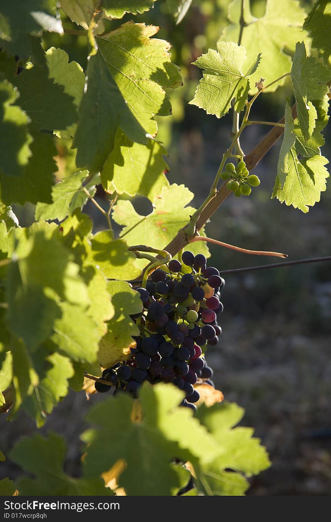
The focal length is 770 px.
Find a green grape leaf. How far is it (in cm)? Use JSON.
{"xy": [144, 439], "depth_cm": 59.2}
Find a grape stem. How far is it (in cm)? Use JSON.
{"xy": [236, 248], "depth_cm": 81.2}
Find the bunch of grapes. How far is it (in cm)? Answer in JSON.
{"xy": [173, 330], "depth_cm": 76.4}
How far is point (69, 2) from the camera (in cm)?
73.9
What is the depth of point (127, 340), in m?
0.72
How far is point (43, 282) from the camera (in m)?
0.58
